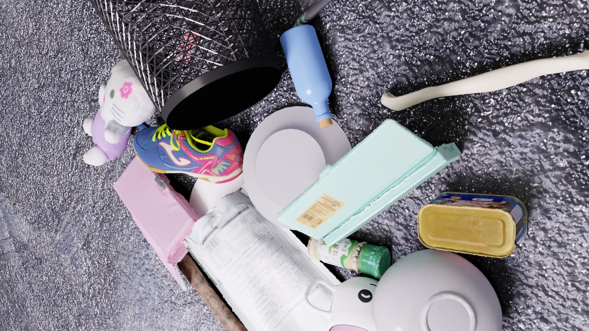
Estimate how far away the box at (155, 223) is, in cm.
76.9
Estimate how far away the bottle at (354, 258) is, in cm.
56.1
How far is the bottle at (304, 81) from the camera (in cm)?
54.9
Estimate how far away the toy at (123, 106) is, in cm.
76.5
